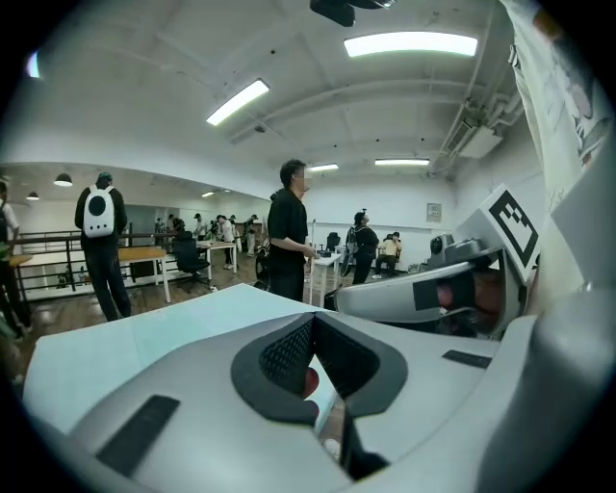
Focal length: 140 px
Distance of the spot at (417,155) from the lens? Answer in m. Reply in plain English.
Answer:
From the viewpoint of this photo, the spot at (417,155) is 2.78 m away.
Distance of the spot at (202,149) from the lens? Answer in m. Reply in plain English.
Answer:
From the viewpoint of this photo, the spot at (202,149) is 2.28 m away.
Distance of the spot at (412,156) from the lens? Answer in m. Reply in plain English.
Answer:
From the viewpoint of this photo, the spot at (412,156) is 2.89 m away.
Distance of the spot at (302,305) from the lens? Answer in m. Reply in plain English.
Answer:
From the viewpoint of this photo, the spot at (302,305) is 0.69 m away.
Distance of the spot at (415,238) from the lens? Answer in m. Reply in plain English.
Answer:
From the viewpoint of this photo, the spot at (415,238) is 3.73 m away.
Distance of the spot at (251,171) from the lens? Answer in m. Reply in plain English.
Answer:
From the viewpoint of this photo, the spot at (251,171) is 3.61 m away.
